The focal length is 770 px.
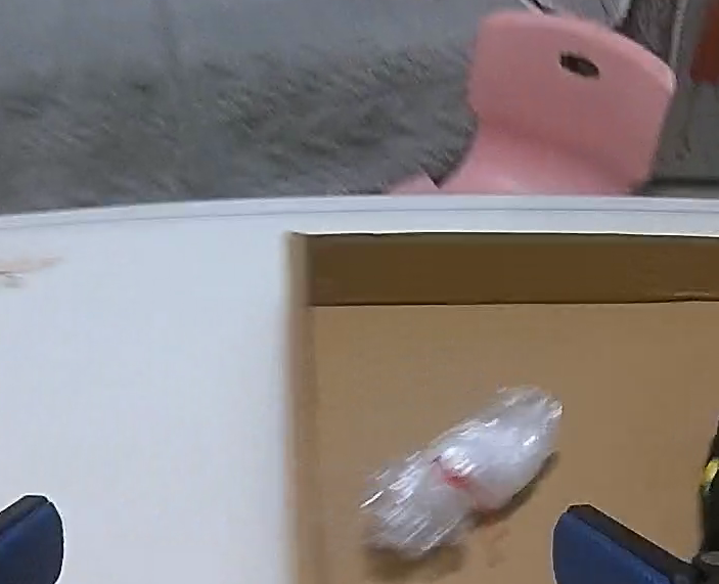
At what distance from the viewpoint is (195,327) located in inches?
15.77

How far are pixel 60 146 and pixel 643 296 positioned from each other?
89.1cm

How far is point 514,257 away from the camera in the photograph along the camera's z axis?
0.404 metres

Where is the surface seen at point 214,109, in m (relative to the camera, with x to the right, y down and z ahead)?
(-0.204, -0.261, 1.057)

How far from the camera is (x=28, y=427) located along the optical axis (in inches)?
13.24

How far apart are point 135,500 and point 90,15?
972 mm

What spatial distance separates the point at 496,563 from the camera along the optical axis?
28.4cm

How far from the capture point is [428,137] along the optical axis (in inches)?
44.75

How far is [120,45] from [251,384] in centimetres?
81.5

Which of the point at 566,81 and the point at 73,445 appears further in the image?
the point at 566,81

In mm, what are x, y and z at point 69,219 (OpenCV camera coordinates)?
(-190, -49, 477)

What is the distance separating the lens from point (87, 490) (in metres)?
0.310

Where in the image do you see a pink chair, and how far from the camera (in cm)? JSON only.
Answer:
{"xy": [551, 101], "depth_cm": 92.2}

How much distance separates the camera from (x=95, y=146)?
1.059 meters

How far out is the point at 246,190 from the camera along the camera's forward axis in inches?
45.01

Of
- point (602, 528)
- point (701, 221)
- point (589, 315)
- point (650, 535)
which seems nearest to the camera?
point (602, 528)

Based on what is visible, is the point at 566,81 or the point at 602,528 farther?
the point at 566,81

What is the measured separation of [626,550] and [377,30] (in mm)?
1035
